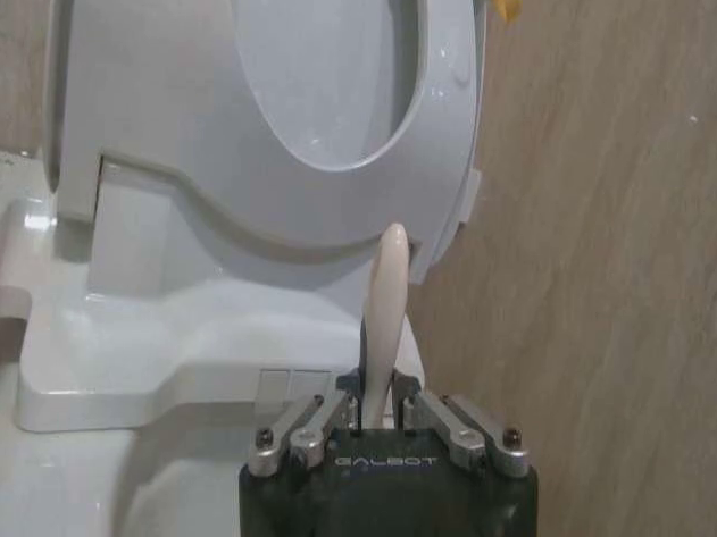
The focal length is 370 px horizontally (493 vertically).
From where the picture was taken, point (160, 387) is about 30.1 centimetres away.
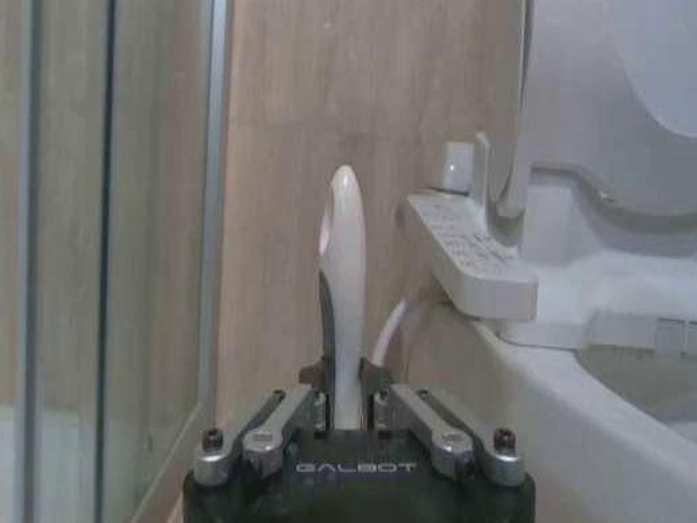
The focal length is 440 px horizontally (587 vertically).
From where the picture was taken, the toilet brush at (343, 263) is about 18.9 centimetres away.
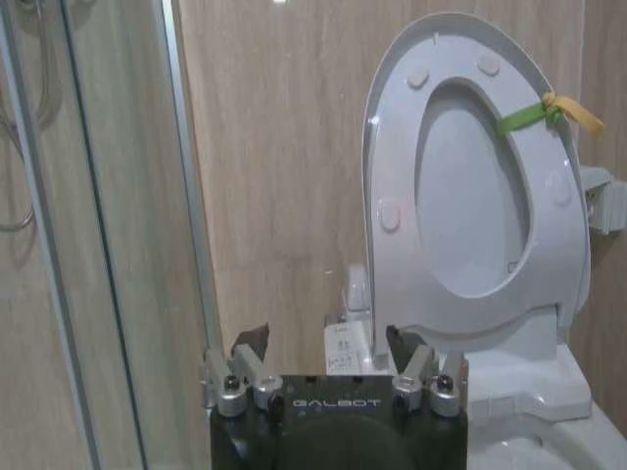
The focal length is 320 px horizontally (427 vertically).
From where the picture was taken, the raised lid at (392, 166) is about 59.4 centimetres away.
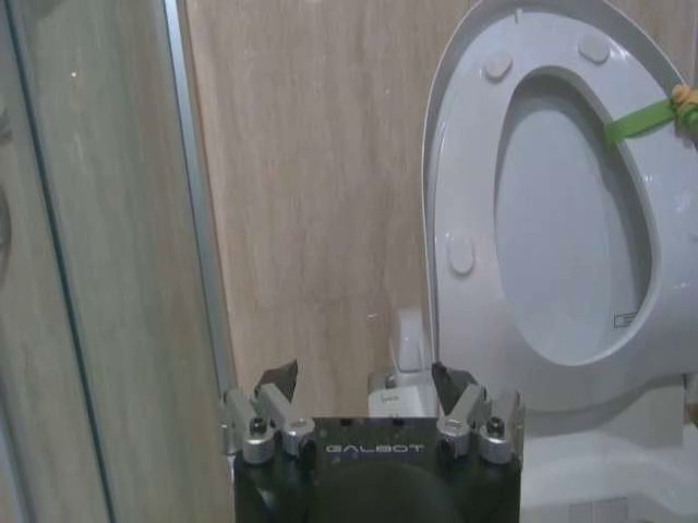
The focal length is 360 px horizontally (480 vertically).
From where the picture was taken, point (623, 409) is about 45.6 centimetres away.
